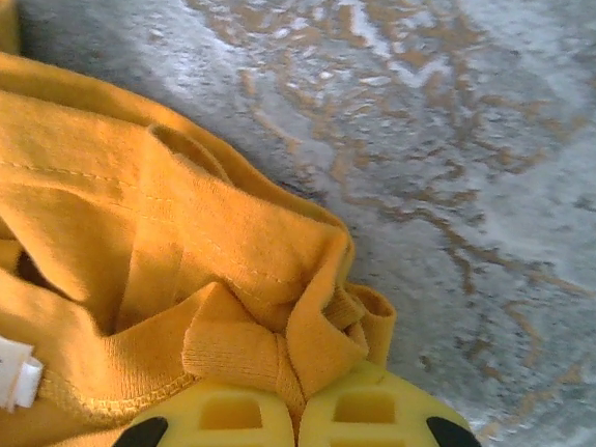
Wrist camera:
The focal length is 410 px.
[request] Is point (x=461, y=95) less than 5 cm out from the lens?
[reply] no
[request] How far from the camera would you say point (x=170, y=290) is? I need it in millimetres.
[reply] 98 mm
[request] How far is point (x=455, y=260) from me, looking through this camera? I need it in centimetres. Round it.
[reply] 9 cm
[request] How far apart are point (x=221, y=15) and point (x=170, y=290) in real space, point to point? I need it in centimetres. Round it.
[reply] 7 cm
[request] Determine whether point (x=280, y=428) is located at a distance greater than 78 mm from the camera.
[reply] no
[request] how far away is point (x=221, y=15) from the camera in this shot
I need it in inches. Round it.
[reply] 4 in
